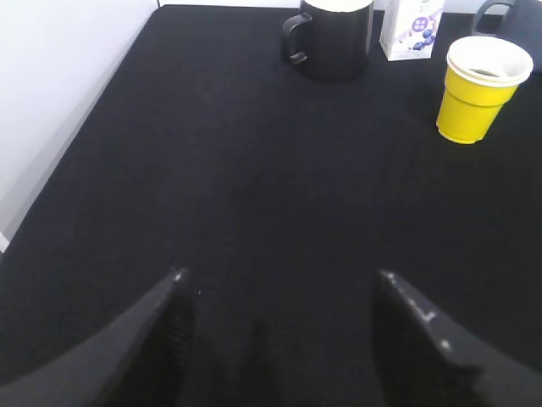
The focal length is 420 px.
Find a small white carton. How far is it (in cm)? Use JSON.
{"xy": [411, 28], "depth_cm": 50.2}
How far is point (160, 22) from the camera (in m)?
0.606
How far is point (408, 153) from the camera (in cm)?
41.4
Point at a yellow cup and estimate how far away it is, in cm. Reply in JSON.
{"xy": [479, 90], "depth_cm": 37.1}
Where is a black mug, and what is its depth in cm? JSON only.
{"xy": [334, 38], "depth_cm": 46.8}
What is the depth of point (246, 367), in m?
0.277
